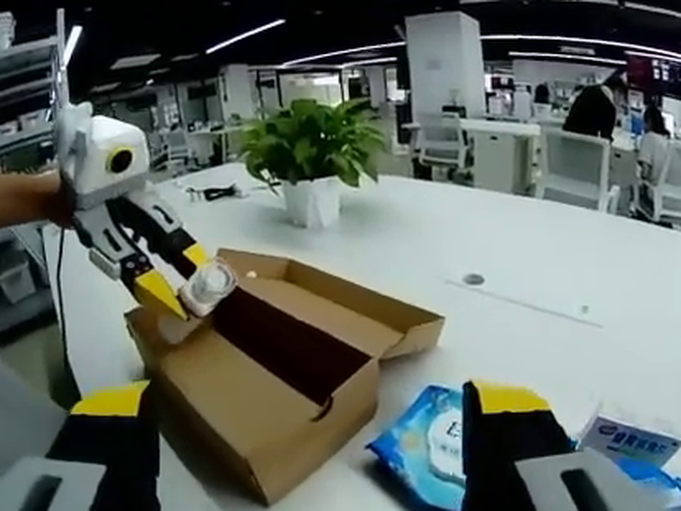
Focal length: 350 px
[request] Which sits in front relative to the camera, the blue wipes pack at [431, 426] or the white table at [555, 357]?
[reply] The blue wipes pack is closest.
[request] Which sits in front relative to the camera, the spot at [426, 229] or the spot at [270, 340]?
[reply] The spot at [270, 340] is closest.
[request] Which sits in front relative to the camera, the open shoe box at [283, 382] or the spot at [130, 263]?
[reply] The spot at [130, 263] is closest.
